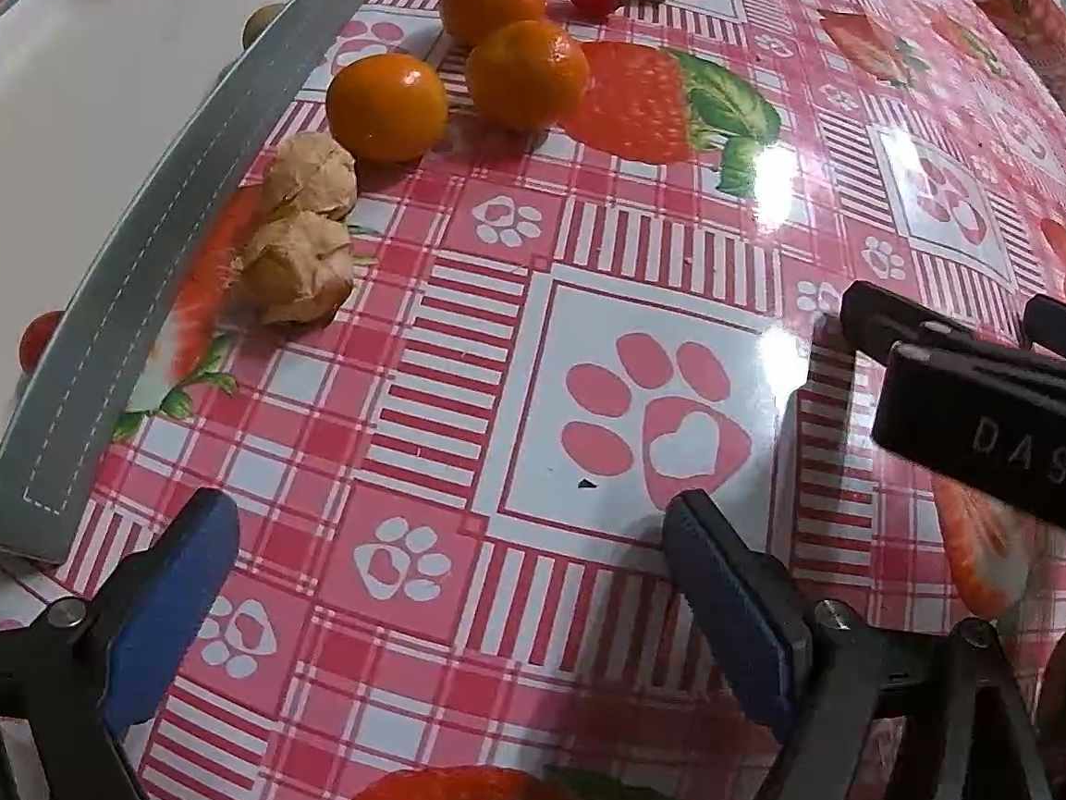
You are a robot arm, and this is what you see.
### If a box is put right beside the cherry tomato at x=30, y=340 on its left-hand side in the picture, is it horizontally closer to the tan wrinkled nut at x=312, y=173 than the cherry tomato at x=30, y=340 is?
A. no B. yes
A. no

### If the cherry tomato at x=30, y=340 tows the paper-wrapped fruit at x=297, y=261 behind it, which way is the pair heading in the image, left or right?
A. right B. left
B. left

### If this photo were rotated a quarter turn anticlockwise, which part would the tan wrinkled nut at x=312, y=173 end up in, bottom or top?
A. bottom B. top
A. bottom

